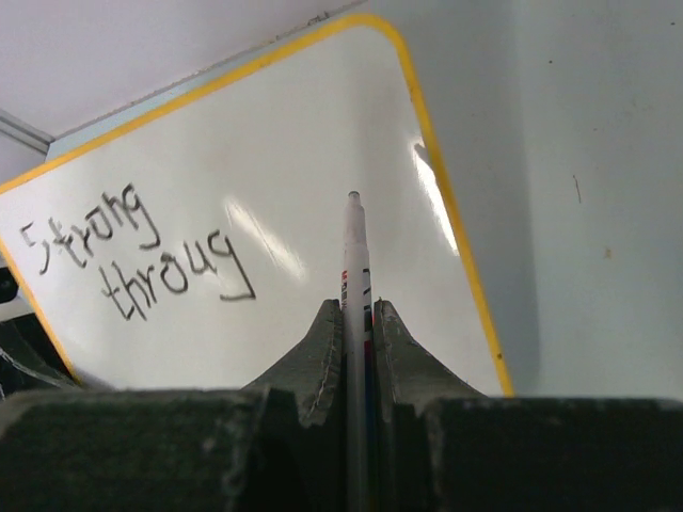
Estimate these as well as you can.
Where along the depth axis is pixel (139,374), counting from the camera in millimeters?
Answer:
365 millimetres
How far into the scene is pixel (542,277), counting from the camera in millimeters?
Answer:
339 millimetres
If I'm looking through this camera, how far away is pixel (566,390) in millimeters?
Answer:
305 millimetres
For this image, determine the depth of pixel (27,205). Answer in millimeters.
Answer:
323 millimetres
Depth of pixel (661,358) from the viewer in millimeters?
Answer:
283 millimetres
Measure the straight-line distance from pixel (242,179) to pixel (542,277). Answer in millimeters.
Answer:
231 millimetres
